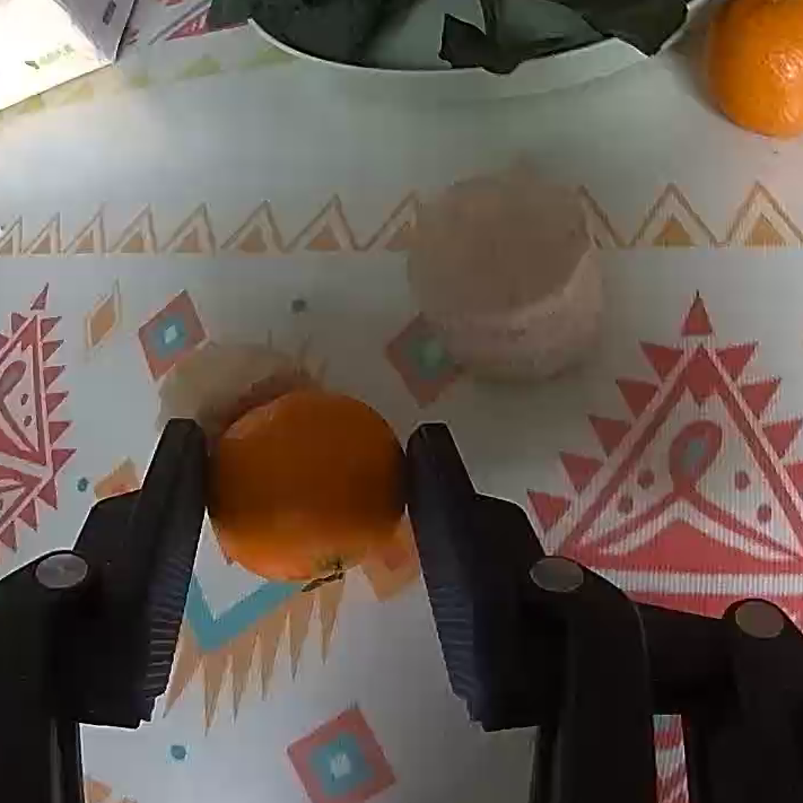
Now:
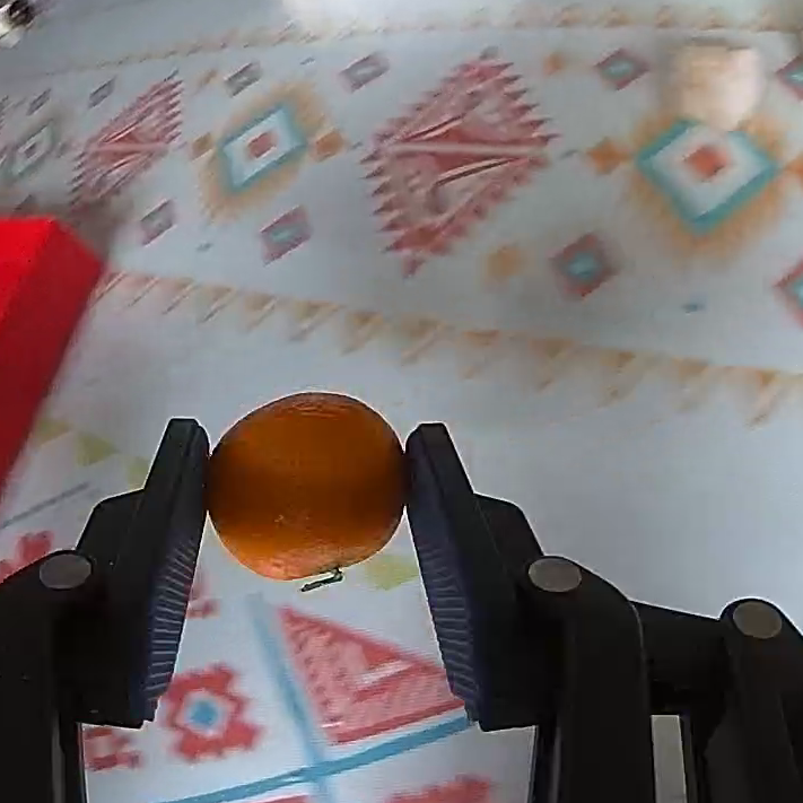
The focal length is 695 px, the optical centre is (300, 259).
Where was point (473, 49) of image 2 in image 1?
[31, 289]
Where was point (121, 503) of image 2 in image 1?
on the gripper
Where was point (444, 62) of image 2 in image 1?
[2, 309]
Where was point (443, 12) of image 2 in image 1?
[22, 222]
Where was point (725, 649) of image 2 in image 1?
on the gripper
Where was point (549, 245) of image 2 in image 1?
hidden
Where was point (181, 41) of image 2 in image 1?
out of view
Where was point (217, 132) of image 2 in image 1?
out of view
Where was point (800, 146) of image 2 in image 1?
hidden
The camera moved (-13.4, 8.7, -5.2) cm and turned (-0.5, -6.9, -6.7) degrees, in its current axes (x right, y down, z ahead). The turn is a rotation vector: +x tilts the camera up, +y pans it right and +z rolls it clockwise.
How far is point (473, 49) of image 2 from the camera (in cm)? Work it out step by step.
In image 1: (31, 289)
Lens distortion: too large to triangulate
Depth ≈ 27.4 cm
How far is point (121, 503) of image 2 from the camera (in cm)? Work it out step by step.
In image 1: it moves with the camera, so can't triangulate
Depth ≈ 9.6 cm
